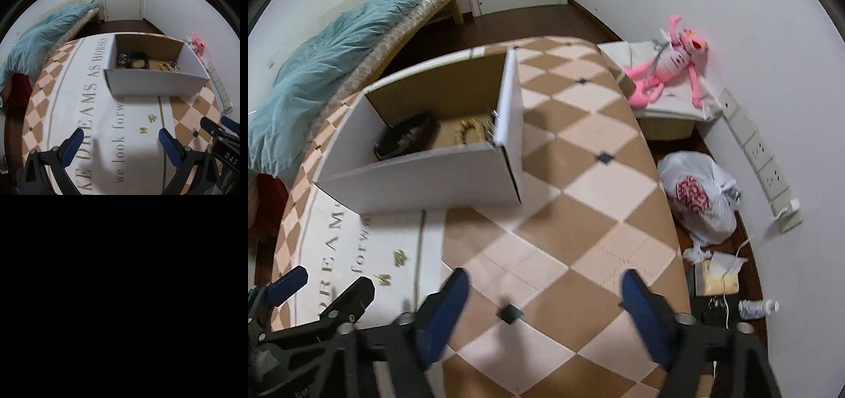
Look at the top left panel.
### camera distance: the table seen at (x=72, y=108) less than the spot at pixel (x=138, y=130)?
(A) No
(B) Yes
A

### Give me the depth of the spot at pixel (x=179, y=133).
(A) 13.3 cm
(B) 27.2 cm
A

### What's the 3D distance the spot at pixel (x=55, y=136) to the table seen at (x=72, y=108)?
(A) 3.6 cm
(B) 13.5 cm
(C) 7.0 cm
C

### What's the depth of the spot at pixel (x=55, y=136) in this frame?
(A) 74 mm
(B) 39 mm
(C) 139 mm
C

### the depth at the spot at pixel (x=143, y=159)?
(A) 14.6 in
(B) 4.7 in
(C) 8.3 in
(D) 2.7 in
B

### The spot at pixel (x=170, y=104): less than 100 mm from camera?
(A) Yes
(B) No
B

